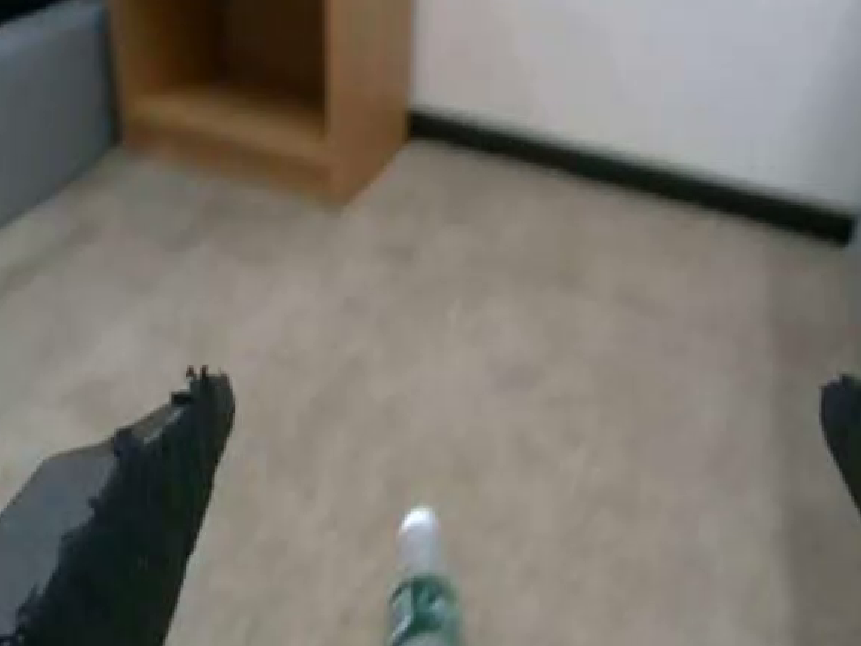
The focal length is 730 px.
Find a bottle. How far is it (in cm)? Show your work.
Position in the image: (423, 643)
Edge pixels: (389, 625), (459, 625)
Size in the image = 459 - 389 = 70 px
Physical size ≈ 5.2 cm
Depth = focal length · physical size / size in the image = 730 · 5.2 / 70 = 54.2 cm
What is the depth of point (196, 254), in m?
1.016
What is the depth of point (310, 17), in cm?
134.5
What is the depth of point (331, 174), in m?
1.132
